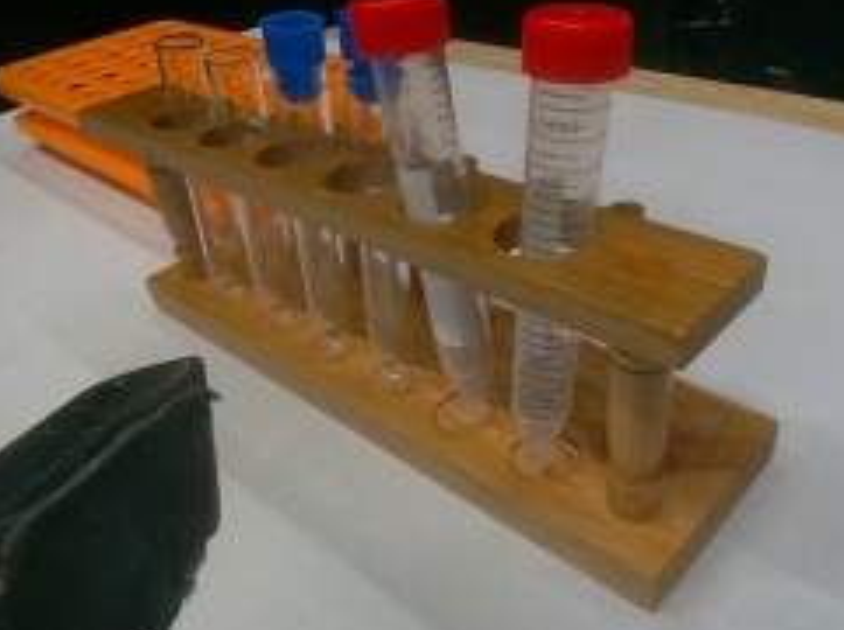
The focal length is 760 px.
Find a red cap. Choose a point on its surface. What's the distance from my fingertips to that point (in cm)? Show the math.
Where the fingertips would meet: pixel (566, 404), depth ≈ 11.2 cm
Red cap: pixel (576, 33), depth ≈ 14.1 cm
Forward = object depth - fingertip depth = 14.1 - 11.2 = 2.9 cm
Right of the fingertips ≈ 0.4 cm
Down from the fingertips ≈ -6.7 cm
Total distance = √(forward² + right² + down²) = √(2.9² + 0.4² + (-6.7)²) = 7.3 cm
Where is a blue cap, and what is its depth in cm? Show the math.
Location: (288, 26)
Edge pixels: (292, 12), (292, 99)
Apparent size = 99 - 12 = 87 px
Physical size ≈ 2.3 cm
Distance = focal length × physical size / apparent size = 760 × 2.3 / 87 = 20.1 cm
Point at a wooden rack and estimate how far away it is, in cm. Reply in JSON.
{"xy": [635, 421], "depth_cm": 17.5}
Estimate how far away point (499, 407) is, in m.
0.229
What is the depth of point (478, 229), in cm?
17.4
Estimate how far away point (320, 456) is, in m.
0.242
